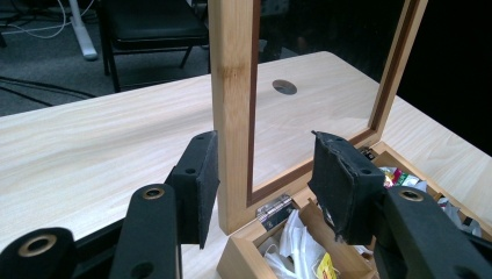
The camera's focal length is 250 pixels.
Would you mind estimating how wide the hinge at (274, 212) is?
roughly 0.7 inches
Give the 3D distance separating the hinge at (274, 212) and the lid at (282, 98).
Close to 3.7 inches.
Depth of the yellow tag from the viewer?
Roughly 7.6 inches from the viewpoint.
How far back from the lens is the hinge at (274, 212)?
8.1 inches, roughly.
